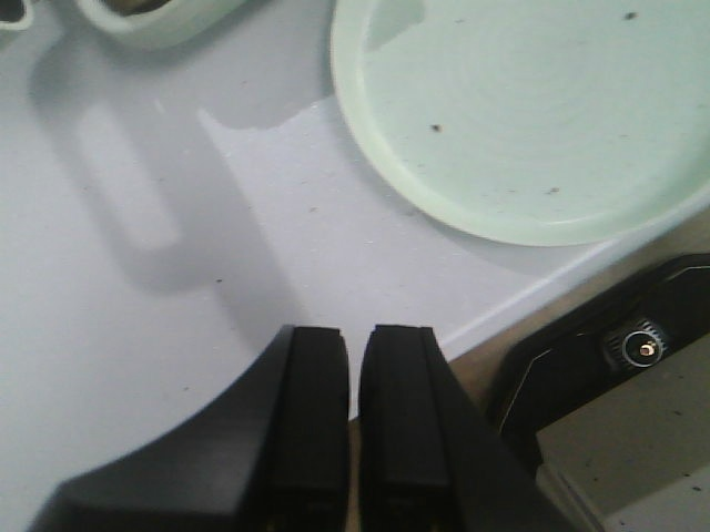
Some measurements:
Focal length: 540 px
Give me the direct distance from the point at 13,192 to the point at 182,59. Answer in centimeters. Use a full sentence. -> The point at 13,192 and the point at 182,59 are 13 cm apart.
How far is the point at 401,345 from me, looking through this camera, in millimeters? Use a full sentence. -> The estimated depth of the point at 401,345 from the camera is 105 mm.
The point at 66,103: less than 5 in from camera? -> No.
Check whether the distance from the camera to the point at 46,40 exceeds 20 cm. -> Yes.
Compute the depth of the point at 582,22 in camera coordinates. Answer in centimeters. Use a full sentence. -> The camera sees the point at 582,22 at a depth of 25 cm.
